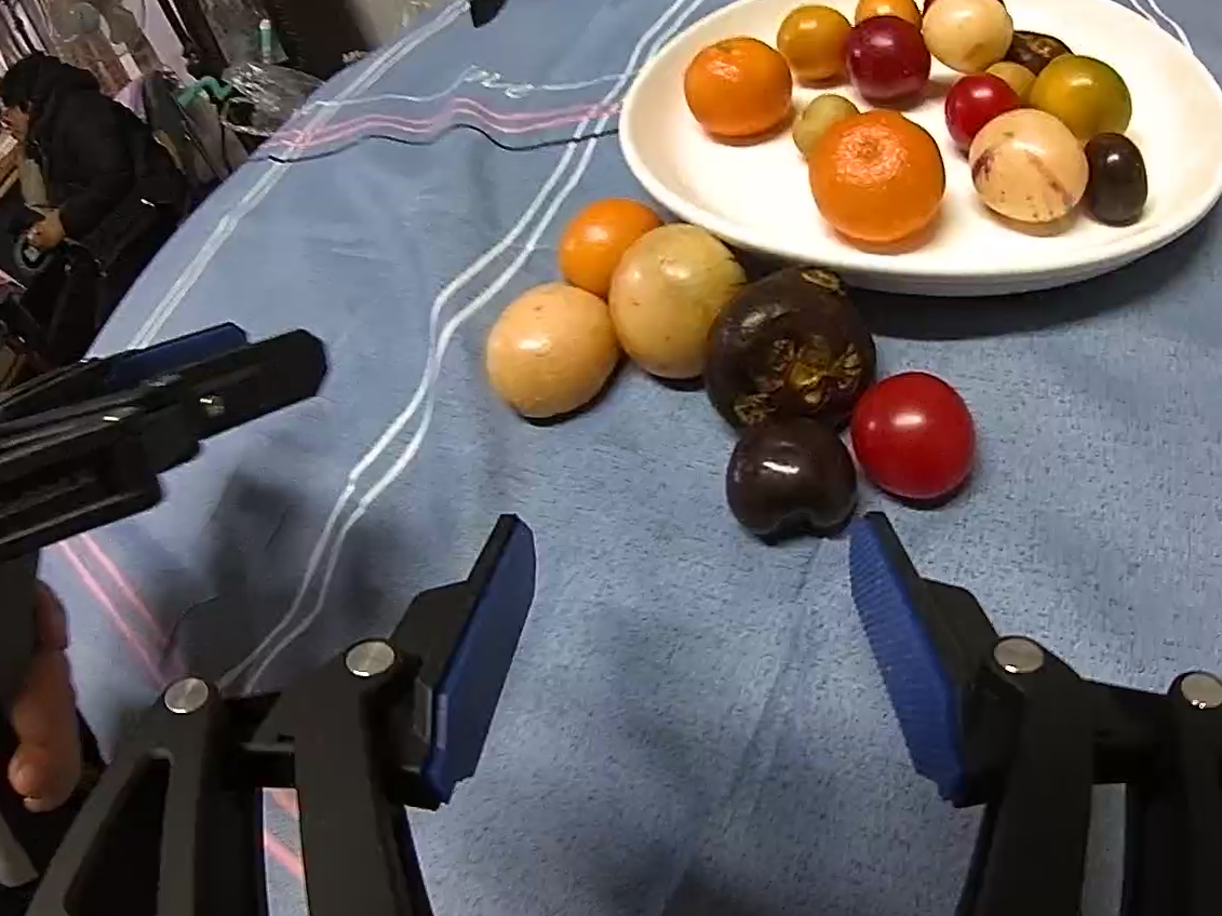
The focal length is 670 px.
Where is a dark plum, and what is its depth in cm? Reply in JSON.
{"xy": [792, 477], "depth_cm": 15.2}
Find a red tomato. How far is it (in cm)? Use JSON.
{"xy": [913, 434], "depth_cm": 15.0}
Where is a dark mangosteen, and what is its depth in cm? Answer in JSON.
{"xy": [789, 346], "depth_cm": 16.7}
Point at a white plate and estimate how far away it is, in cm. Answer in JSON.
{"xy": [1181, 216], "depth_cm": 15.5}
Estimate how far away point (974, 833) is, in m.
0.104
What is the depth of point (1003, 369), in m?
0.175
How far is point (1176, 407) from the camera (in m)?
0.150
